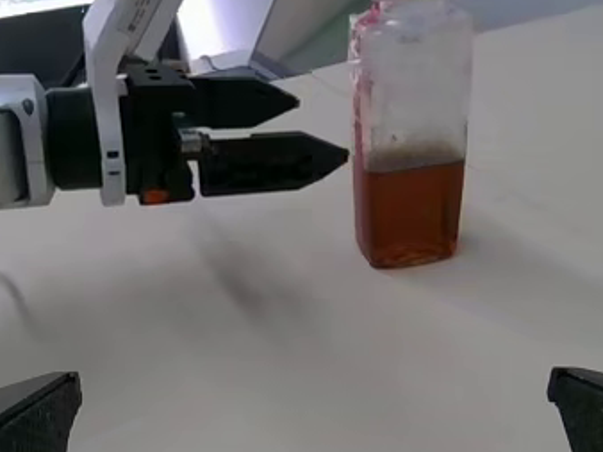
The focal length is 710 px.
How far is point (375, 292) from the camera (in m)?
0.393
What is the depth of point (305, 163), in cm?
35.7
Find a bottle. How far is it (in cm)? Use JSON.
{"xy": [411, 45], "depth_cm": 32.5}
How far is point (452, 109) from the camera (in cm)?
34.7
